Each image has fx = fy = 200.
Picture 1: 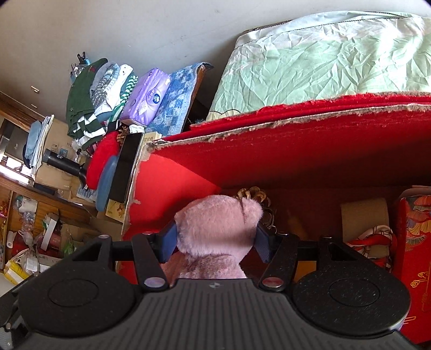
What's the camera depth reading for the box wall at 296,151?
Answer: About 0.125 metres
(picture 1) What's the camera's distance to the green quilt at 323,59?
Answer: About 0.237 metres
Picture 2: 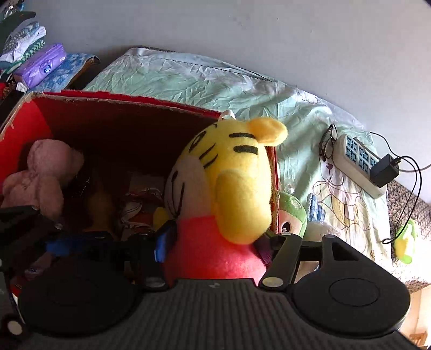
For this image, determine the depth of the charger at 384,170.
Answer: About 0.298 metres
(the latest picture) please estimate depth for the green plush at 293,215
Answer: About 0.211 metres
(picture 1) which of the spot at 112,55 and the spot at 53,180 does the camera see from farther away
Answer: The spot at 53,180
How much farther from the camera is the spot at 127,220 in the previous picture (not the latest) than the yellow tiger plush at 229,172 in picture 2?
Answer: 0.039 metres
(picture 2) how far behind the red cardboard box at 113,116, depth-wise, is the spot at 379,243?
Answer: About 0.117 metres
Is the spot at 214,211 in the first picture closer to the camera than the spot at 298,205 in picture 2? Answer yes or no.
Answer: Yes
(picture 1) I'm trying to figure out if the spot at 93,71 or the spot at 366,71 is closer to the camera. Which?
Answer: The spot at 366,71
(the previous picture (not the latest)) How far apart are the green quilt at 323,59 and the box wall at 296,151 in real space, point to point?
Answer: About 0.225 metres
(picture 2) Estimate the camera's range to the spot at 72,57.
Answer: About 0.397 metres
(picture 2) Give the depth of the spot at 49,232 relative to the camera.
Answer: About 0.096 metres
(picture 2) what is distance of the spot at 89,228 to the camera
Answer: About 0.186 metres
